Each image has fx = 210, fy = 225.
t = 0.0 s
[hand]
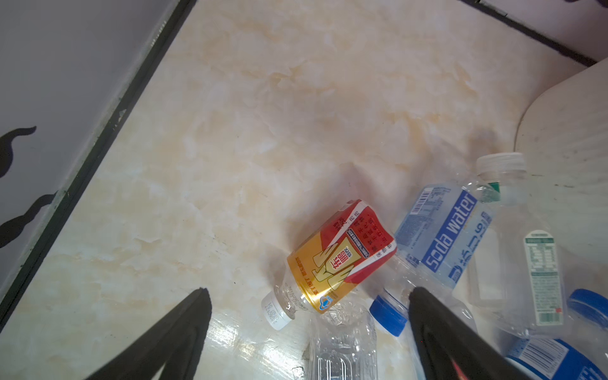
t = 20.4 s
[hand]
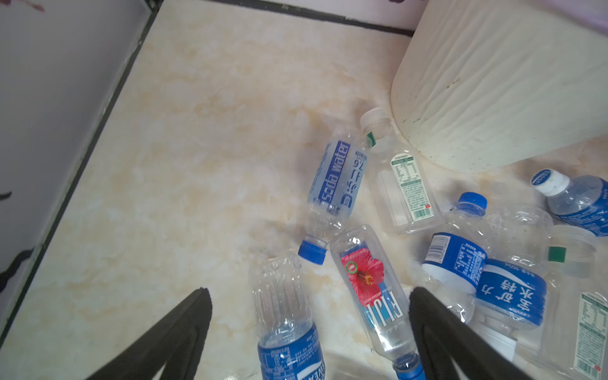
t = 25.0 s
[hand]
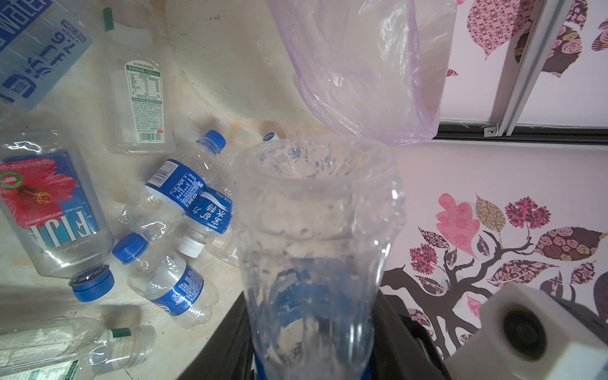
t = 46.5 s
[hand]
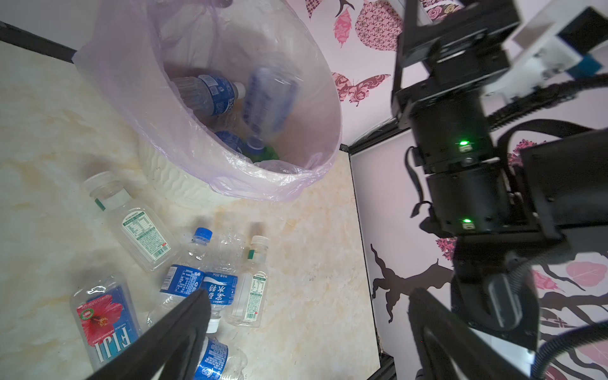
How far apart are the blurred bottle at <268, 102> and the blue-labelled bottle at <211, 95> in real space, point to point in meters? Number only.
0.115
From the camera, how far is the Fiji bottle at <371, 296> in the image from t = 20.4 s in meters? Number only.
0.225
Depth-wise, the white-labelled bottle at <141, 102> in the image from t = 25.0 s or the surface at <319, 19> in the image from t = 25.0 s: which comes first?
surface at <319, 19> in the image from t = 25.0 s
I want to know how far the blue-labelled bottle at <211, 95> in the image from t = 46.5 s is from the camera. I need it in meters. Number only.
0.358
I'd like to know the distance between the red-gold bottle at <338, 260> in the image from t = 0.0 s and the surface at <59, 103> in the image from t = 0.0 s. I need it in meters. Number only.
0.338
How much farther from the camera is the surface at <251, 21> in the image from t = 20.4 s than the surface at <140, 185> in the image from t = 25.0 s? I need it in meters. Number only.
0.110
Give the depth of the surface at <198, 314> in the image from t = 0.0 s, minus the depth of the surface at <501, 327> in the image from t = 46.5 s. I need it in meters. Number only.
-0.078
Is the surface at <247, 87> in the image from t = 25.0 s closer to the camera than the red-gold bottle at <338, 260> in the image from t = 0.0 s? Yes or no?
No
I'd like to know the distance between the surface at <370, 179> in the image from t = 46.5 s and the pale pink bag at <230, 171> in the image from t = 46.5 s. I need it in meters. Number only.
0.718
